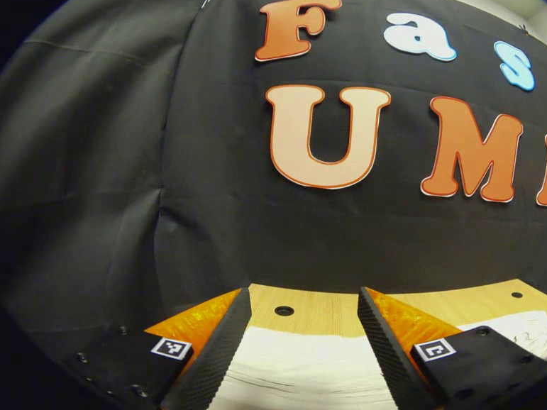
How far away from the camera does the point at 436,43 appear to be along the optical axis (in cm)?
33.1

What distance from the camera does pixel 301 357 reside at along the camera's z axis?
1.193 feet

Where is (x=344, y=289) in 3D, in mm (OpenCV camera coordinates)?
(214, 309, 648)

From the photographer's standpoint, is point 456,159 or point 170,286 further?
point 170,286

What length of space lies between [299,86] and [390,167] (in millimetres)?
330

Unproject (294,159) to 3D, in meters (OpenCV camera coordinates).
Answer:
(0.052, -0.129, 0.561)

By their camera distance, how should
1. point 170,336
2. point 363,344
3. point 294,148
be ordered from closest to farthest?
point 170,336 < point 363,344 < point 294,148

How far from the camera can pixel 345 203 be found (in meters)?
0.563

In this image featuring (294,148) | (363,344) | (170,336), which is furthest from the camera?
(294,148)

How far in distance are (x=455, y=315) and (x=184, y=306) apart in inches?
32.49

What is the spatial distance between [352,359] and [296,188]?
49.0 centimetres

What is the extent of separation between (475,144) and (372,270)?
0.501m

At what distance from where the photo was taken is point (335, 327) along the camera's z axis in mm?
480

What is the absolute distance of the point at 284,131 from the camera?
1.795ft

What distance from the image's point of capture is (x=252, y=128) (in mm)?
576

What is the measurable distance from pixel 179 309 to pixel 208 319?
716 mm

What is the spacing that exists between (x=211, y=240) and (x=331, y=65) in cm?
65.0

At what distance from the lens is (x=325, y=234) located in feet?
1.995

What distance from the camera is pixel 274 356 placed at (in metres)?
0.367

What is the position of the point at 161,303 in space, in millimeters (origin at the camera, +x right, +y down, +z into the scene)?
(-391, 377, 638)

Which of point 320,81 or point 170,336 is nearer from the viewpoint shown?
point 170,336

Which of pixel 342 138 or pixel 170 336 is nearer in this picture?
pixel 170 336

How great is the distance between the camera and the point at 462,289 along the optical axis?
1.570ft
